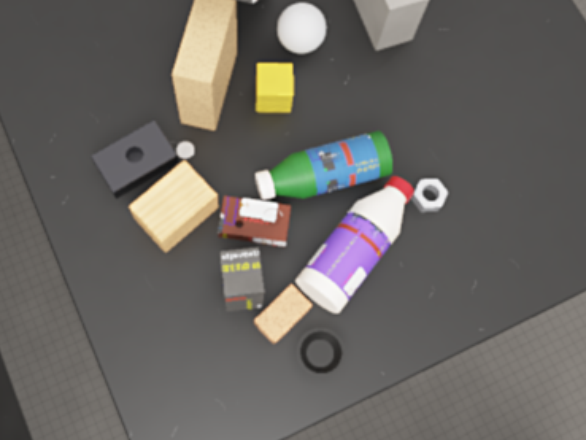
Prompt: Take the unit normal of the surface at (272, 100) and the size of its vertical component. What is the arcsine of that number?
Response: 2 deg

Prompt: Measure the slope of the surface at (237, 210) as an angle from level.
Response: 0 deg

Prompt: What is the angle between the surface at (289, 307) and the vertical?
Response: 90 deg

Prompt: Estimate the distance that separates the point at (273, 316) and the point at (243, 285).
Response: 3.1 in

